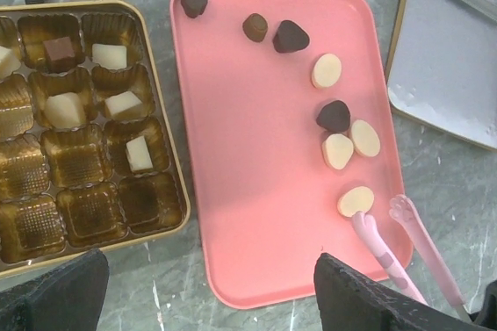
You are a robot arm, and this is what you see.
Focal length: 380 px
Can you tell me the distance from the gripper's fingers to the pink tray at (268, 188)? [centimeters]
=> 22.2 centimeters
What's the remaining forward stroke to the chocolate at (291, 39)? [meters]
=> 0.284 meters
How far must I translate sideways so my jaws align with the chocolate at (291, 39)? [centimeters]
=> Right by 6.9 centimeters
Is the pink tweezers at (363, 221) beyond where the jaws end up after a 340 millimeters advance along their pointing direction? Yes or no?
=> No
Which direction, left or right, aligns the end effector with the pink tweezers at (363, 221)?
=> Right
